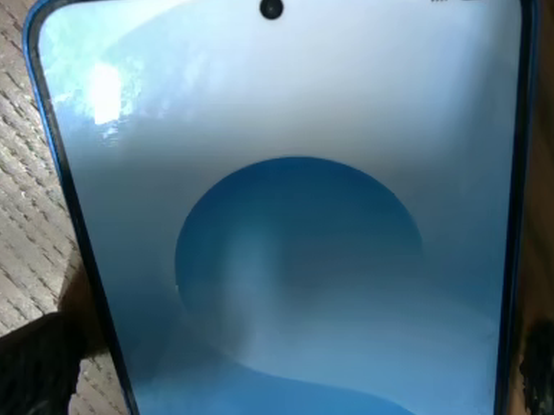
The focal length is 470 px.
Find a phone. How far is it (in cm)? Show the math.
Position in the image: (284, 105)
Edges: (65, 193), (521, 193)
Size in the image = 521 − 65 = 456 px
Physical size ≈ 7.9 cm
Distance from the camera = focal length × physical size ÷ size in the image = 470 × 7.9 ÷ 456 = 8.1 cm
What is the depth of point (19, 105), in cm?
8.1
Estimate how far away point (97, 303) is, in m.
0.09
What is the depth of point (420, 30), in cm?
7.1
